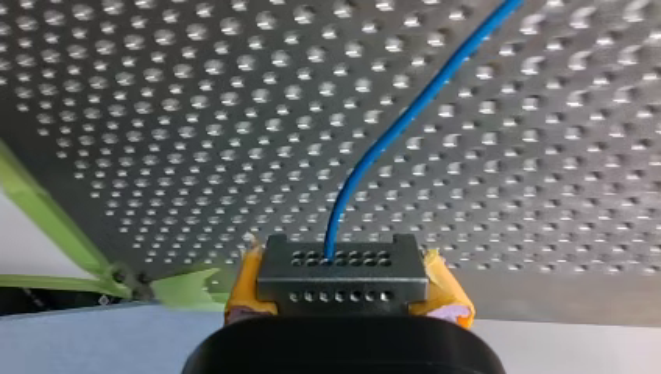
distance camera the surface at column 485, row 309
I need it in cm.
36.2

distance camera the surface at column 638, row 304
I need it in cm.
32.1

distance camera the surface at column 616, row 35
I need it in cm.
20.1

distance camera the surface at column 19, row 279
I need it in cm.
52.2

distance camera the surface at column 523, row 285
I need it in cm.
33.3

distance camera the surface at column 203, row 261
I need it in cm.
39.9

